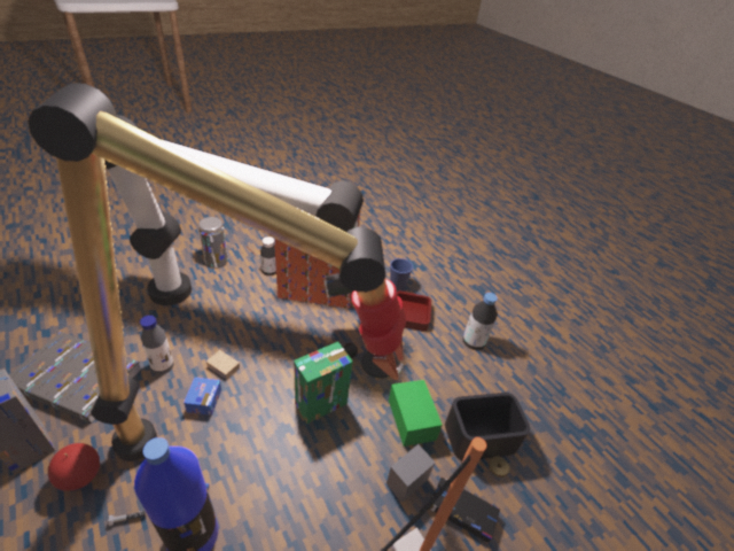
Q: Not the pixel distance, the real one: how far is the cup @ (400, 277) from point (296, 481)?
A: 61.5 centimetres
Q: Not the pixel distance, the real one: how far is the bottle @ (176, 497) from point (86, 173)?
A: 44.1 centimetres
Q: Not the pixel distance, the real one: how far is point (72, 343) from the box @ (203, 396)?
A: 36.2 centimetres
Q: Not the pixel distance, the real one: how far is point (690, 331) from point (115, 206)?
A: 187.3 centimetres
